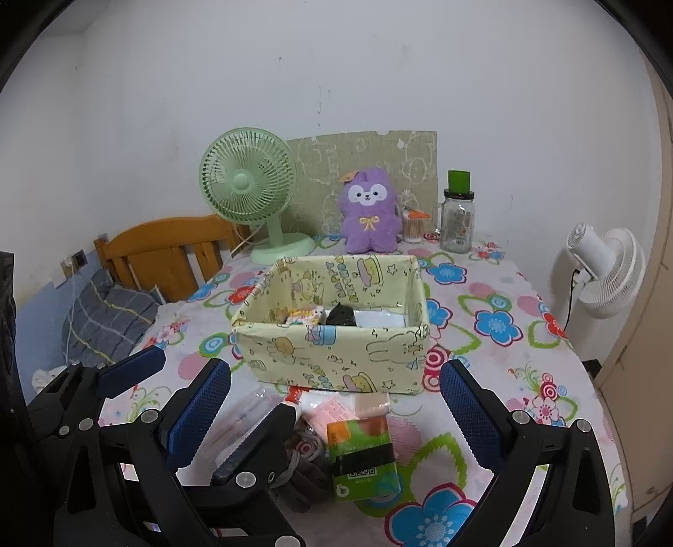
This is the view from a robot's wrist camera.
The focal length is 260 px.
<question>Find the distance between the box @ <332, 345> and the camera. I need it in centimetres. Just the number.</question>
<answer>23.3</answer>
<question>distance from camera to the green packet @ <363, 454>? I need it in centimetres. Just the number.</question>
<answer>17.8</answer>
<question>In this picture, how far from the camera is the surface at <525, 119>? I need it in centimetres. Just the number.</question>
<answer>44.3</answer>
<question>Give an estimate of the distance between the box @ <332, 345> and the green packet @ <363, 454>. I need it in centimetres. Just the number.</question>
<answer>10.2</answer>
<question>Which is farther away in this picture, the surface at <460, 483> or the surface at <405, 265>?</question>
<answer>surface at <405, 265></answer>
